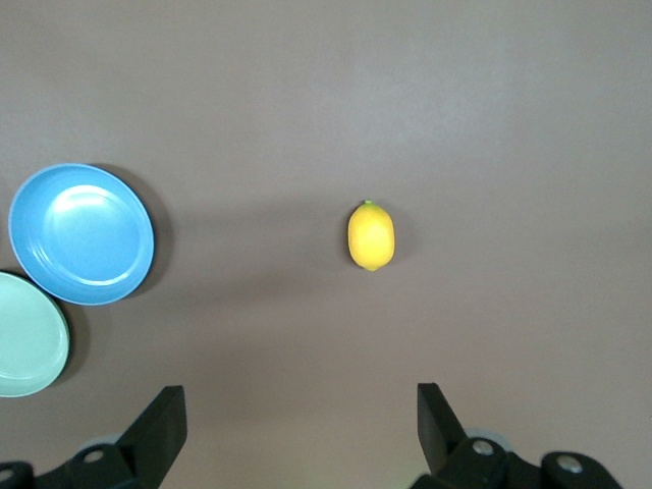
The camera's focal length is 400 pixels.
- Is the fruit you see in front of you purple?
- No, it's yellow.
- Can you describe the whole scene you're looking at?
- I'm looking down at a plain greyish-beige surface with a yellow lemon near the middle. A blue plate and a pale green plate sit on the left, with the green one partly cut off by the edge of the view. The two black fingers of my gripper show at the bottom.
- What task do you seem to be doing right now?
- I may be about to pick up the fruit and put it on a plate, as my gripper is open and empty.
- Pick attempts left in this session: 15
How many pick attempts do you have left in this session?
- 15 pick attempts.
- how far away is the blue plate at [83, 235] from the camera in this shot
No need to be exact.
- 55 cm.
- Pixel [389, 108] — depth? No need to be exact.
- 51 cm.
